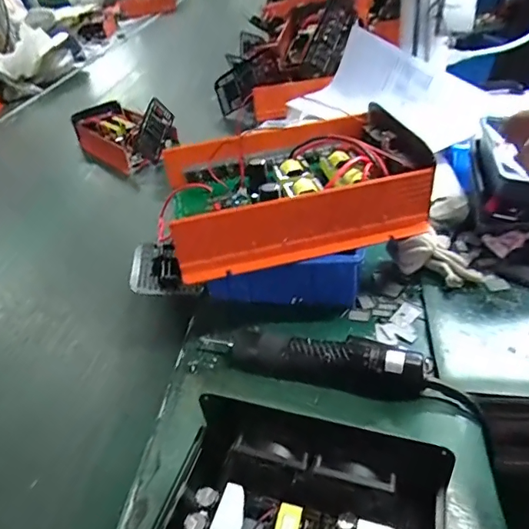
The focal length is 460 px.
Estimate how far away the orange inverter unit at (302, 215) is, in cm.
57.9
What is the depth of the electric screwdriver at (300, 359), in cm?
49.0
